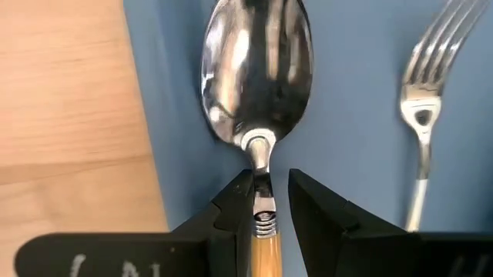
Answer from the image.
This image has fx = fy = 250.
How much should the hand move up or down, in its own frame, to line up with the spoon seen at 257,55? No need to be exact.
Jog 5 centimetres up.
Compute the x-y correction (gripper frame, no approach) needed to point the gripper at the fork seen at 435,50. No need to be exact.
It's 7 centimetres right and 6 centimetres up.
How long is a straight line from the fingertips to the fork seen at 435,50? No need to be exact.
Looks like 9 centimetres.
